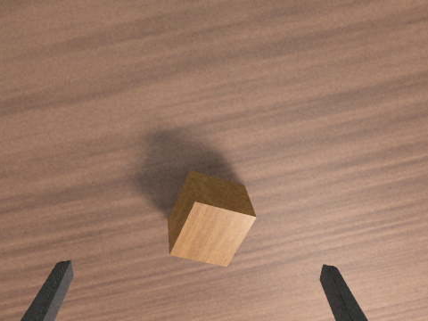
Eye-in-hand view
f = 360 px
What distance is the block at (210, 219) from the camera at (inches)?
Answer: about 5.8 in
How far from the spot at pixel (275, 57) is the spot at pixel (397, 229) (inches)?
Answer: about 4.9 in
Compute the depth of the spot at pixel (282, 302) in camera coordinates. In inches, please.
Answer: about 8.6 in
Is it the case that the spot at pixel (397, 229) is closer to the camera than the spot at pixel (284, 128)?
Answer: no
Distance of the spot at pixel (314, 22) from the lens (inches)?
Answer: about 5.3 in
